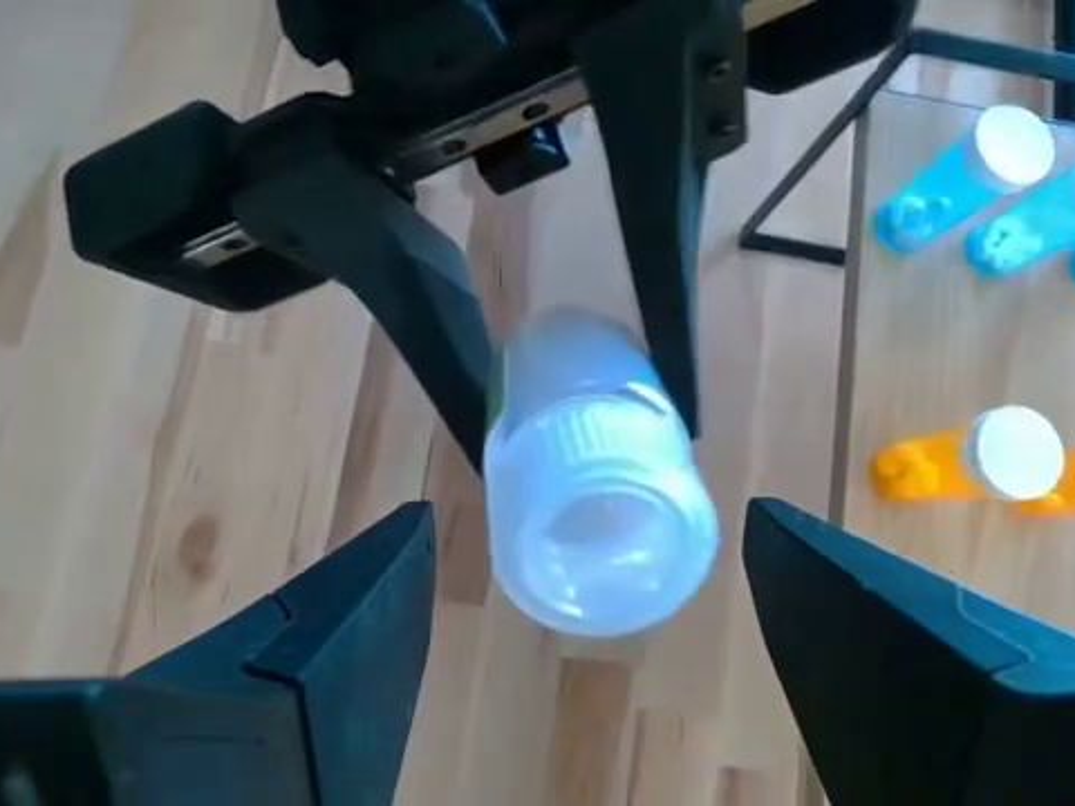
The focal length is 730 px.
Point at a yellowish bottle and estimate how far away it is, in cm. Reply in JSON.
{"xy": [991, 460], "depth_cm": 20.2}
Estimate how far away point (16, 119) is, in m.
0.405
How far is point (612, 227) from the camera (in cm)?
42.6
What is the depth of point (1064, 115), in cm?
45.6
